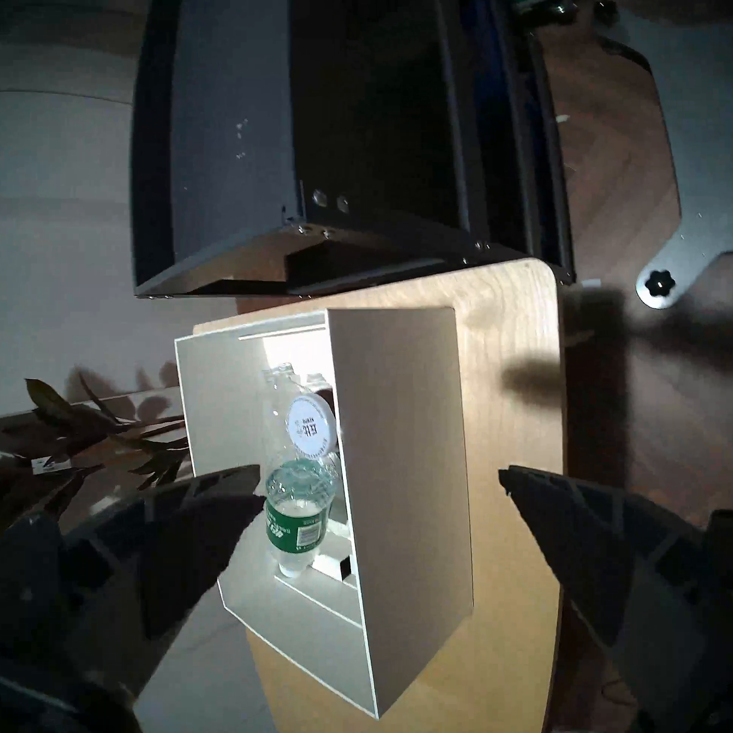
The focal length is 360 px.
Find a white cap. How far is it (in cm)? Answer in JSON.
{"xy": [311, 424], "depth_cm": 29.5}
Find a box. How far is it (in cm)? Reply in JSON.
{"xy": [368, 625], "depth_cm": 21.3}
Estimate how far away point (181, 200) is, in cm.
45.4
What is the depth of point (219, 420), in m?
0.356
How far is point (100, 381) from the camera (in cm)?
143.1
